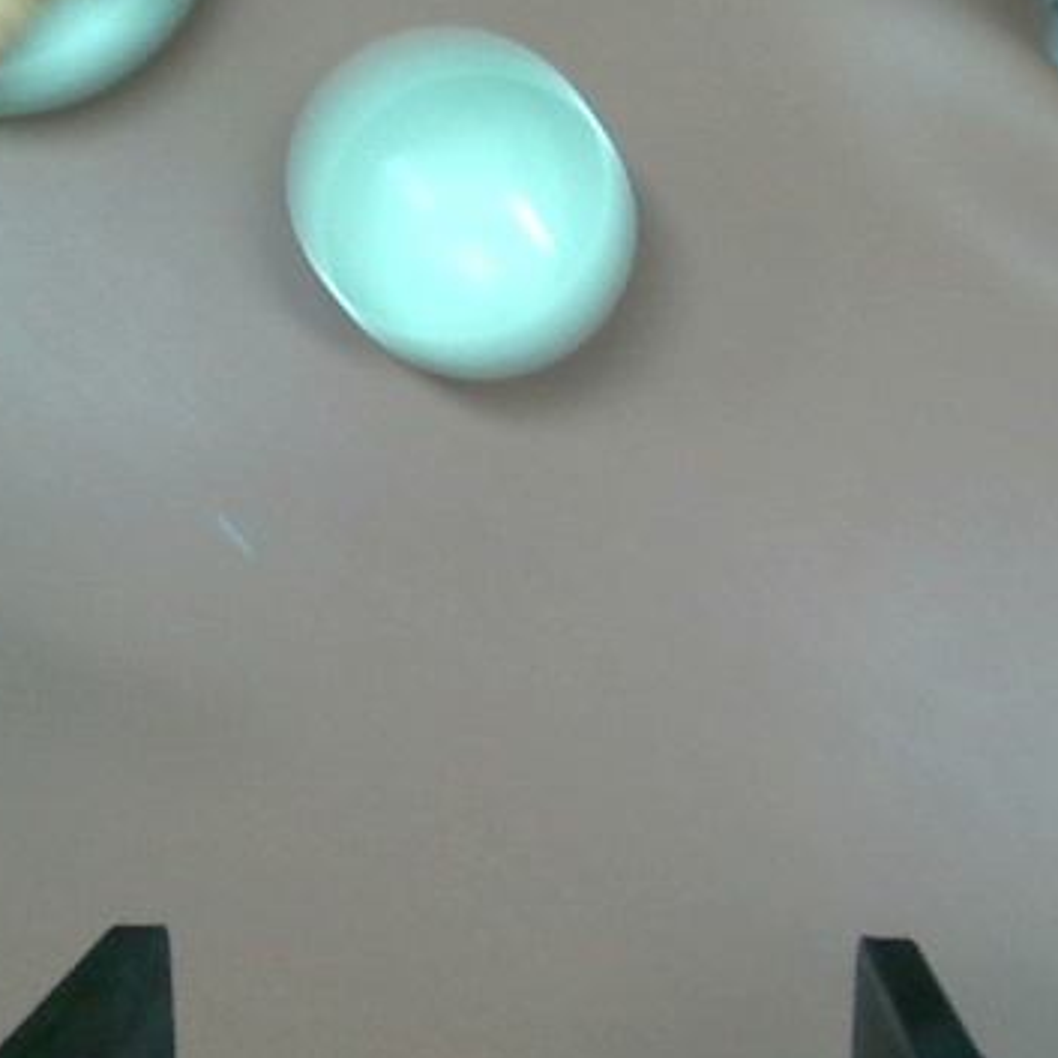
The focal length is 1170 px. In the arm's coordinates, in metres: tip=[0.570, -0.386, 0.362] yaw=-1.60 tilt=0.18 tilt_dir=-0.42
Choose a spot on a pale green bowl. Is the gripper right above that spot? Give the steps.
Pale green bowl: pixel (463, 208)
Spot straight below the gripper: (512, 759)
Gap right in the image ~ -0.019 m
Gap up in the image ~ 0.250 m
Image right, in the arm's axes = (cos(yaw), sin(yaw)) = (cos(-1.60), sin(-1.60)) = (-0.029, -1.000)
Image up, in the arm's axes = (-sin(yaw), cos(yaw)) = (1.000, -0.029)
Move = gap right * image right + gap up * image up = -0.019 * (-0.029, -1.000) + 0.250 * (1.000, -0.029) = (0.251, 0.012) m
Target = tip + move = (0.570, -0.386) + (0.251, 0.012) = (0.821, -0.374) m
Distance to move = sqrt(0.251**2 + 0.012**2) = 0.251 m
Lined up (within 0.02 m)? 0.251 >= 0.02, so no
